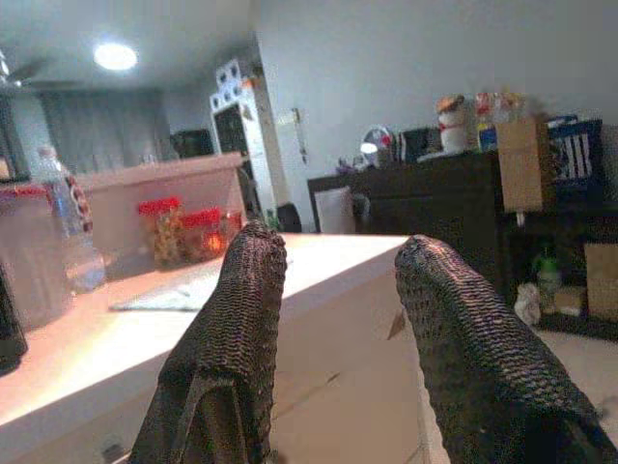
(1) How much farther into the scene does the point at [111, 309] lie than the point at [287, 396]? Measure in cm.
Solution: 10.8 cm
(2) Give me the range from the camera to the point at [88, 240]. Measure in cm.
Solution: 84.6 cm
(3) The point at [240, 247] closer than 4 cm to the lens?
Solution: no
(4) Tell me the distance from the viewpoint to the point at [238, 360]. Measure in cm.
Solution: 6.1 cm
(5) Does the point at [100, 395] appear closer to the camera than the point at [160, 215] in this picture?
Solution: yes
